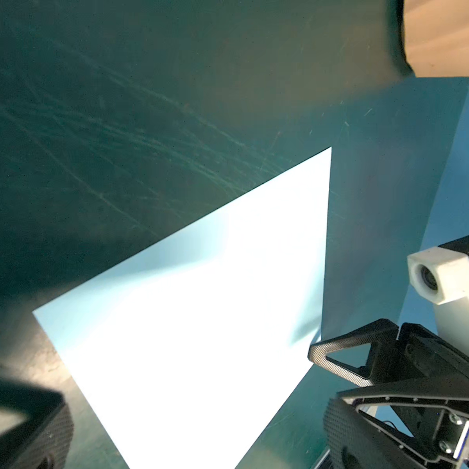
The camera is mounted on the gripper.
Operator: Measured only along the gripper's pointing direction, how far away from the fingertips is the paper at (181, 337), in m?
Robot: 0.033m
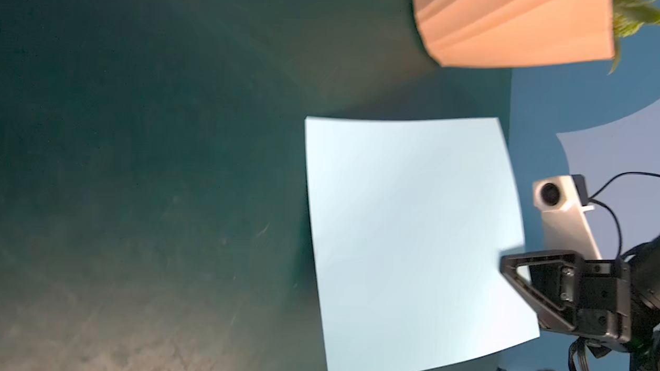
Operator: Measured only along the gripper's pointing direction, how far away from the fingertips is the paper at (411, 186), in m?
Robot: 0.200m
